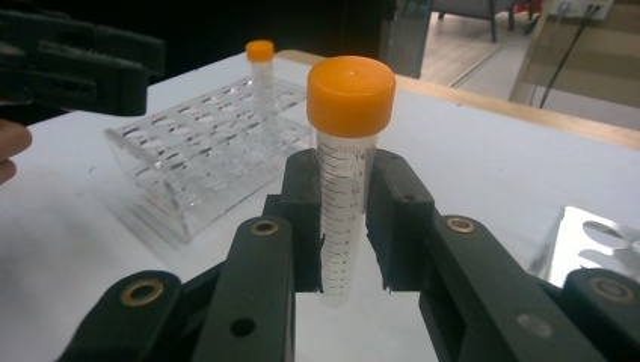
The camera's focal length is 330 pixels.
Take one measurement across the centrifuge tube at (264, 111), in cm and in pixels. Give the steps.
Real size ≈ 9.3 cm
Endpoints: (259, 40), (267, 152)
Size in the image = √((267 − 259)² + (152 − 40)²) = 112 px
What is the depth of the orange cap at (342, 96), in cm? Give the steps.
Real size ≈ 1.9 cm
Endpoints: (309, 95), (393, 99)
Size in the image = √((393 − 309)² + (99 − 95)²) = 84 px
Distance = focal length × real size ÷ size in the image = 330 × 1.9 ÷ 84 = 7.5 cm
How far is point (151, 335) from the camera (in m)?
0.049
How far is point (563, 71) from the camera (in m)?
1.268
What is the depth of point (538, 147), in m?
0.357
